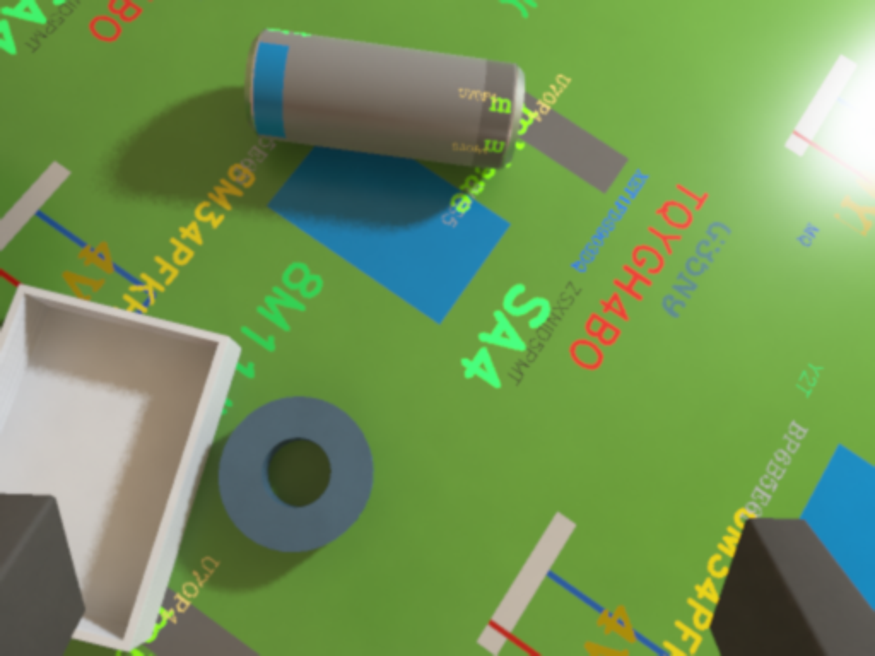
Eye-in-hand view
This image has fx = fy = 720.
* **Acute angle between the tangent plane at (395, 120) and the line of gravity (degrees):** 42 degrees
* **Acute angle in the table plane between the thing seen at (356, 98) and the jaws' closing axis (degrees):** 5 degrees
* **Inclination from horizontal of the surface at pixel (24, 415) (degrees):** 0 degrees
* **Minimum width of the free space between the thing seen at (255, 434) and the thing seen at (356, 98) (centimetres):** 12.8 centimetres
